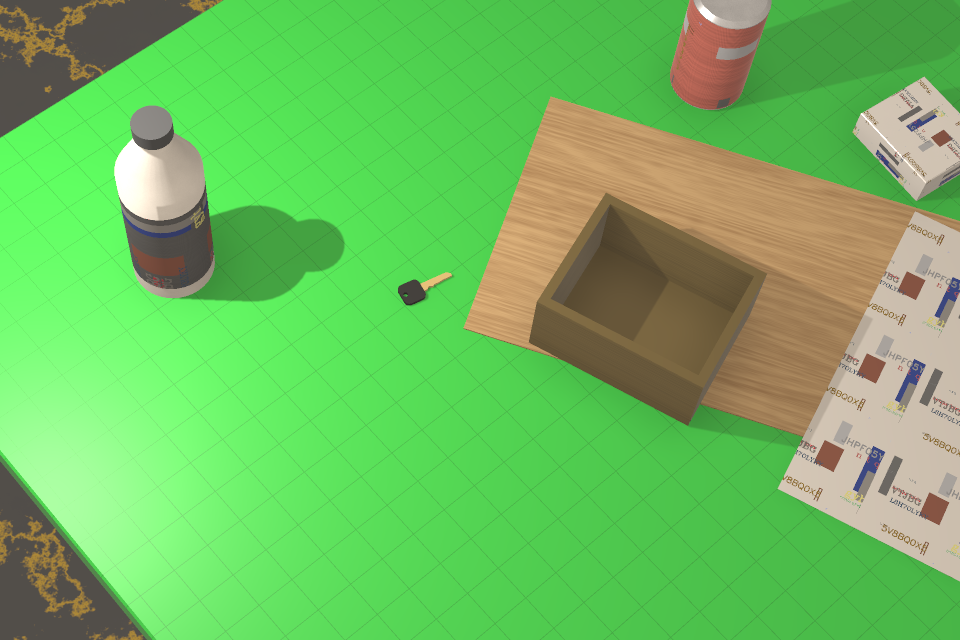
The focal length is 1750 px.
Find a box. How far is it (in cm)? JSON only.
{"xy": [914, 137], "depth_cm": 150.3}
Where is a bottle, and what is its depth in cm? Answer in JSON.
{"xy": [164, 206], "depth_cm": 129.2}
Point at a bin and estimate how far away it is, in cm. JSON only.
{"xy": [646, 306], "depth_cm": 143.3}
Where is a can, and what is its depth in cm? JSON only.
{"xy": [717, 50], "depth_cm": 146.1}
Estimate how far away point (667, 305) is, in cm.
143.5
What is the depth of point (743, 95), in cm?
154.8
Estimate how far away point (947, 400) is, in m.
1.414
